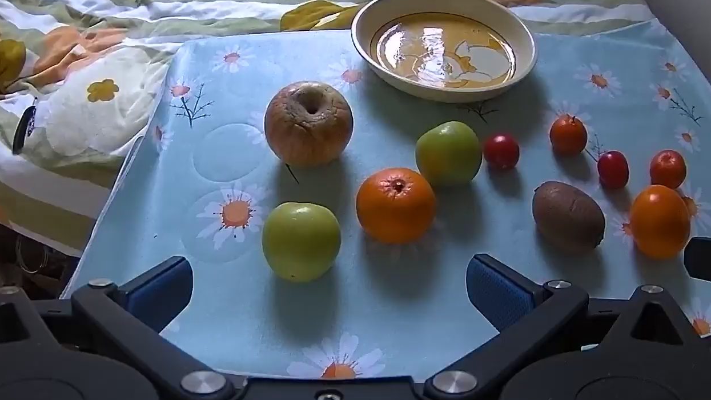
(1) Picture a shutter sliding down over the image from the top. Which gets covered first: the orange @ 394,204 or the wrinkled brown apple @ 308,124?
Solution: the wrinkled brown apple
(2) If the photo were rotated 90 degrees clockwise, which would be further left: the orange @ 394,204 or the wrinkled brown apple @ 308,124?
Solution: the orange
